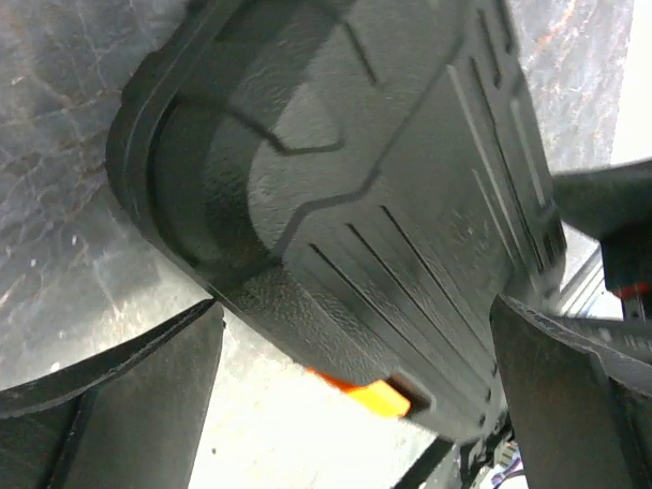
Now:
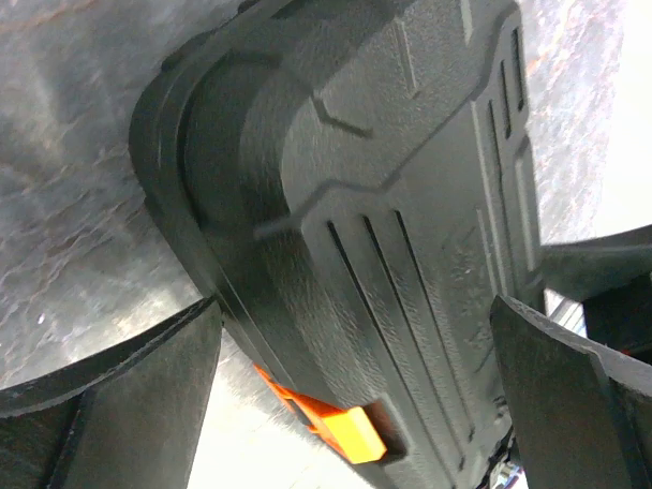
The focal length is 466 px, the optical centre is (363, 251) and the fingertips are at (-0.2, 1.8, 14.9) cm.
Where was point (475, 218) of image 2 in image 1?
[471, 178]
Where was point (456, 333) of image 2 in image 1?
[465, 291]
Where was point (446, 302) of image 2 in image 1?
[451, 268]
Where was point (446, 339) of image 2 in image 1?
[456, 300]
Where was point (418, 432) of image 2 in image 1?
[439, 385]
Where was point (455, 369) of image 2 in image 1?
[469, 322]
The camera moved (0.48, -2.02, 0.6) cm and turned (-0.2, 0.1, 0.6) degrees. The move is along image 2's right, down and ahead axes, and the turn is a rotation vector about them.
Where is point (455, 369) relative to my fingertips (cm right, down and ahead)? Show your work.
Same point in image 1: (469, 322)
Lens distortion: small
Without the rotation = (469, 322) rotated by (0.2, -0.1, -0.6) degrees = (469, 319)
Disparity in y = 319 - 369 = -50 px
Pixels from centre = 319 - 251 = 68 px
Depth = (focal length · move down - pixels from centre · move ahead) / disparity = (466 · (-2.02) - 68 · 0.6) / (-50) = (-941.32 - 40.8) / (-50) = -982.12 / (-50) = 19.6 cm
Right of the camera = (x - centre x) · depth / focal length = (455 - 363) · 19.6 / 466 = 3.9 cm
Down from the camera = (y - centre y) · depth / focal length = (369 - 251) · 19.6 / 466 = 5.0 cm
Offset = (right, down, depth) - fingertips = (3.9, 5.0, 19.6) - (-0.2, 1.8, 14.9) = (4.1, 3.2, 4.7) cm
Would the fingertips close on that exact spot? no
